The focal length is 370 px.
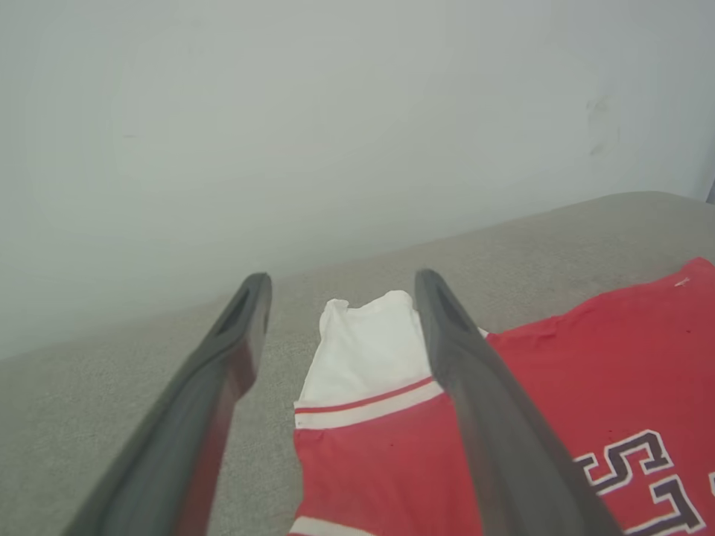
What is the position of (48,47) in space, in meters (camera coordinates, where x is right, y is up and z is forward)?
(-0.355, 0.253, 0.396)

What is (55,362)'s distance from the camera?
1.169ft

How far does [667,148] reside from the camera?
82.6cm

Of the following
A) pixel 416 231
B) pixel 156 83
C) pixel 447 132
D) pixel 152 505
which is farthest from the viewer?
pixel 416 231

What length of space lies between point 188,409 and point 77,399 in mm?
323

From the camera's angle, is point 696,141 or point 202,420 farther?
point 696,141

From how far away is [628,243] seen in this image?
0.43m

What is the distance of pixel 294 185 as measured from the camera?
569 millimetres

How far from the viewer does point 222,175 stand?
52.7cm

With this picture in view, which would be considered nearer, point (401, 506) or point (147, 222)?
point (401, 506)

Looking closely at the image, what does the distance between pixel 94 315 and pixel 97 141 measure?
26.9cm

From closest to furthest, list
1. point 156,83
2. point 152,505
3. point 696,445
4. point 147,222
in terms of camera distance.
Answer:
1. point 152,505
2. point 696,445
3. point 156,83
4. point 147,222

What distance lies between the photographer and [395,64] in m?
0.53

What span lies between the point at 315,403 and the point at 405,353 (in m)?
0.08

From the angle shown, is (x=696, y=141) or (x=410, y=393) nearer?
(x=410, y=393)

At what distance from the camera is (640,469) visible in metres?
0.21

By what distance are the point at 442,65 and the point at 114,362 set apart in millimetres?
583

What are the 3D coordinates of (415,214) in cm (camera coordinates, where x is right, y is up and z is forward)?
(10.7, 9.9, 67.1)

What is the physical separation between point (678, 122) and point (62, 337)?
130.4cm

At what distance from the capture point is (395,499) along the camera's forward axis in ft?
0.69

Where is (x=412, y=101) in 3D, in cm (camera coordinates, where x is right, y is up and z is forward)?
(8.7, 26.4, 56.7)

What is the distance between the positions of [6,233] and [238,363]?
59.5 cm

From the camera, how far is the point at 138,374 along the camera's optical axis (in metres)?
0.32
